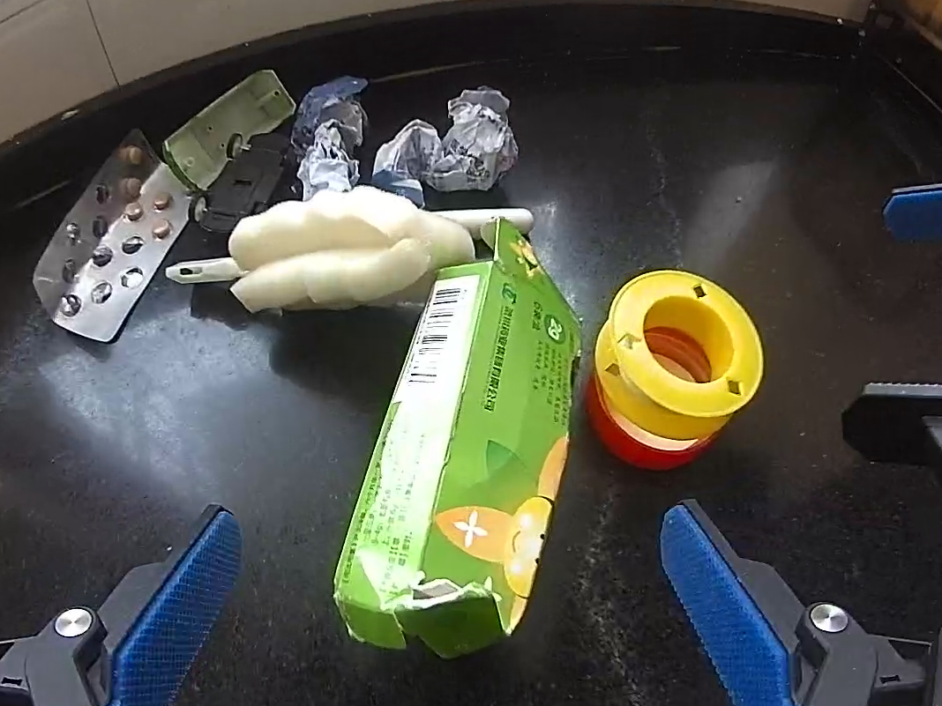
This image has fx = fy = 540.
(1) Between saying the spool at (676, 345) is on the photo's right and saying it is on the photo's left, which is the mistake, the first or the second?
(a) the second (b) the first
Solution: (a) the second
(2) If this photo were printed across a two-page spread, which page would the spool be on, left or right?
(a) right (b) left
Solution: (a) right
